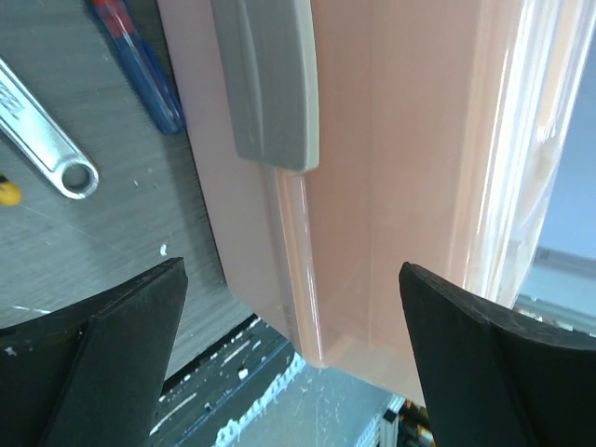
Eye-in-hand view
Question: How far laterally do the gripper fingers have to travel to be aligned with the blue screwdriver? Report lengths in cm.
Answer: Around 9.4 cm to the left.

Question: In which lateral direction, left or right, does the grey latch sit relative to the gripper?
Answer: Confirmed: left.

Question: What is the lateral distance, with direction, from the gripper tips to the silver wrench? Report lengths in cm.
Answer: 13.5 cm to the left, roughly.

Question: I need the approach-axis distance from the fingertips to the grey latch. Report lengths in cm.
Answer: Approx. 6.9 cm.

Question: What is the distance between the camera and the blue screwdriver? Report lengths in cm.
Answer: Close to 21.9 cm.

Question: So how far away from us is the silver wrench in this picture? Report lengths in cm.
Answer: Maybe 20.1 cm.

